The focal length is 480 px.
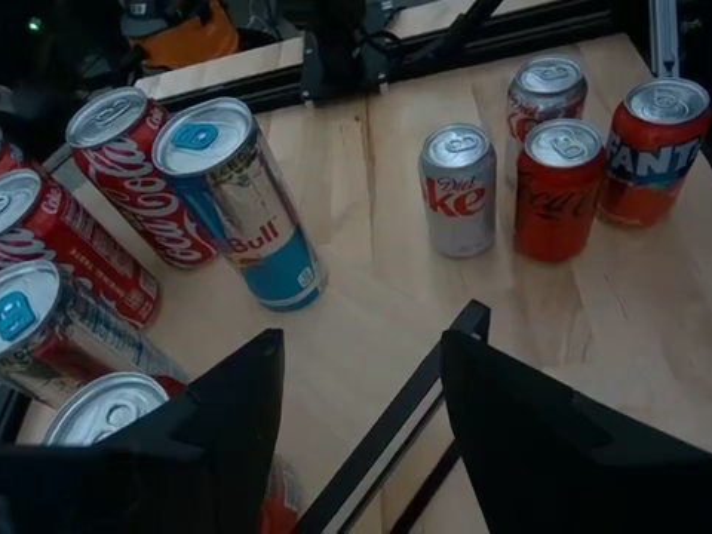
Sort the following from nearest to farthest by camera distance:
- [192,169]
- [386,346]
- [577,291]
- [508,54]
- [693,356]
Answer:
[192,169] < [386,346] < [693,356] < [577,291] < [508,54]

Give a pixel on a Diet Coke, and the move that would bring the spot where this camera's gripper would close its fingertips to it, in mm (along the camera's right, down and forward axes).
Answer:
[457, 186], offset (80, -86, 291)

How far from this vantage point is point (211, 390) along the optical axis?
0.238 ft

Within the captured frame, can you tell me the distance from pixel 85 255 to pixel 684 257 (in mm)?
479

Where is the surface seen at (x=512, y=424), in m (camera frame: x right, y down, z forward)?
(0.024, 0.025, 0.076)

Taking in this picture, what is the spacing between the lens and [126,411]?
16.3cm

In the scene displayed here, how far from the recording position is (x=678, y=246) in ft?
1.463

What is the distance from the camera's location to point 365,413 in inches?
10.34

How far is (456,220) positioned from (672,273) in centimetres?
19.1

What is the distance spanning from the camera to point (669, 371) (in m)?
0.387

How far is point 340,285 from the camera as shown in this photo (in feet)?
1.048

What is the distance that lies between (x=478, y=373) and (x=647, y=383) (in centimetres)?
36.8

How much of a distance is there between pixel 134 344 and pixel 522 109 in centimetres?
37.7

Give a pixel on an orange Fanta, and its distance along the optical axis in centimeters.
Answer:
(653, 149), 38.6 centimeters

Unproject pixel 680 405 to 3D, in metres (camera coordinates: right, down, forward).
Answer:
(0.241, 0.104, 0.372)

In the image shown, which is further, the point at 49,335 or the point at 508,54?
the point at 508,54

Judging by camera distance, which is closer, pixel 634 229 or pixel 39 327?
pixel 39 327

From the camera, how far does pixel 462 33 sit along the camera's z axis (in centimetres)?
62.6

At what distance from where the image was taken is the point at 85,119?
0.282 metres
